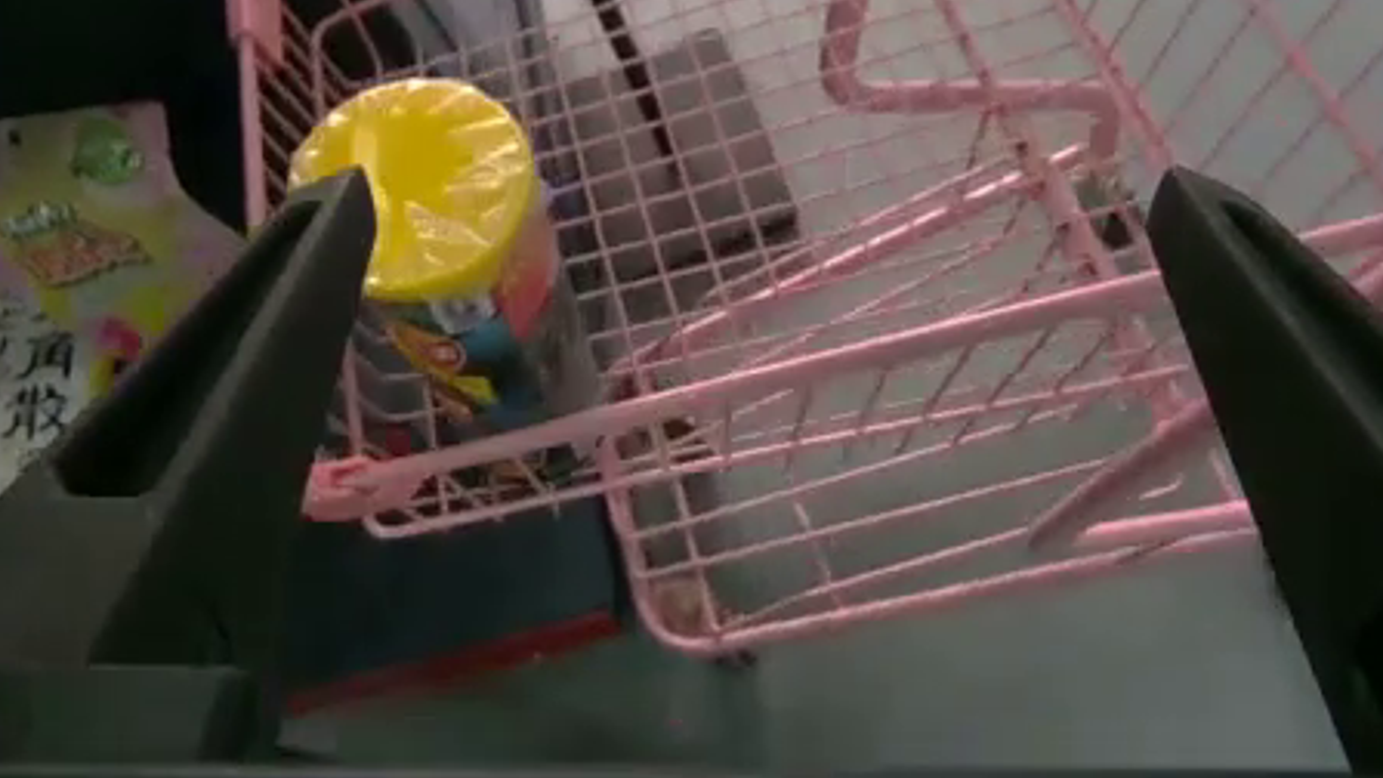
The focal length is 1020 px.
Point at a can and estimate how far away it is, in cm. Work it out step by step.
Location: (473, 304)
Edge pixels: (372, 311), (544, 208)
Span in pixels = √((544 − 372)² + (311 − 208)²) = 200 px
Real span ≈ 5.6 cm
Distance from the camera = focal length × real span ÷ span in pixels = 1020 × 5.6 ÷ 200 = 28.6 cm
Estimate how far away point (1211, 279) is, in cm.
11.2
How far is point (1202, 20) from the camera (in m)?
1.19
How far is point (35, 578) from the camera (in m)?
0.07
